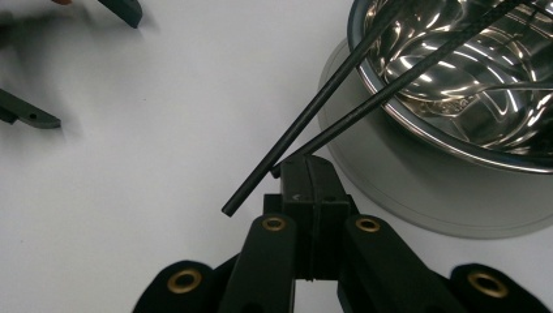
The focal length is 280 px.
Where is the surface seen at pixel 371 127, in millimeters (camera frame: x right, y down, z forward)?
(56, -17, 168)

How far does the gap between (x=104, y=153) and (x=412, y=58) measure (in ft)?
0.656

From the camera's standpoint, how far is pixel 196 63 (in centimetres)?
20.1

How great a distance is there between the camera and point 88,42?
21.5cm

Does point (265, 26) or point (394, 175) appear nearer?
point (394, 175)

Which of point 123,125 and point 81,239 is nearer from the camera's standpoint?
point 81,239

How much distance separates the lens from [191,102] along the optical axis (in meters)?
0.187

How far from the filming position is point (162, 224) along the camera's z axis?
15.5 cm

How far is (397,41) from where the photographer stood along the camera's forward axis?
0.566 feet

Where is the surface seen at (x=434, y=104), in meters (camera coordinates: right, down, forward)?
(0.094, -0.030, 0.167)

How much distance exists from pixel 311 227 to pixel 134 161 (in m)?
0.136

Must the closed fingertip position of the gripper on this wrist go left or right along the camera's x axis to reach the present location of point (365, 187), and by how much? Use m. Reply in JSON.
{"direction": "right", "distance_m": 0.040}

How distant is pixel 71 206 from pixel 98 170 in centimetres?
2.5

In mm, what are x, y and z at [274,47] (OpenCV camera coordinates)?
(-1, -78, 203)

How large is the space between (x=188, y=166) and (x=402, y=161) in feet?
0.405

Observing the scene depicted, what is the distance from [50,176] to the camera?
0.560 ft

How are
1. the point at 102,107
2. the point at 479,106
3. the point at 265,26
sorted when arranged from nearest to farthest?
the point at 479,106 < the point at 102,107 < the point at 265,26

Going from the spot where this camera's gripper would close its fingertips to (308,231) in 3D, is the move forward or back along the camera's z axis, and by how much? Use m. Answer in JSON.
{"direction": "back", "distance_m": 0.037}

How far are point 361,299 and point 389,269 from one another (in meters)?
0.011

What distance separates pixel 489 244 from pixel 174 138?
7.25 inches

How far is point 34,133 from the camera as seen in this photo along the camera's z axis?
0.602 feet

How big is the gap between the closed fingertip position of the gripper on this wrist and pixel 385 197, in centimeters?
6.5

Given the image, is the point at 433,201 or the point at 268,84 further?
the point at 268,84

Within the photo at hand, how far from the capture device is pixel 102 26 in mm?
221

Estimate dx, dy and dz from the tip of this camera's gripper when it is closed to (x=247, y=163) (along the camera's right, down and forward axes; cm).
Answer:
(-2.6, -0.2, 5.5)

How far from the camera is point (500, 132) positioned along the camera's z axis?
0.512ft

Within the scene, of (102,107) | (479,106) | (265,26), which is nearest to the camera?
(479,106)
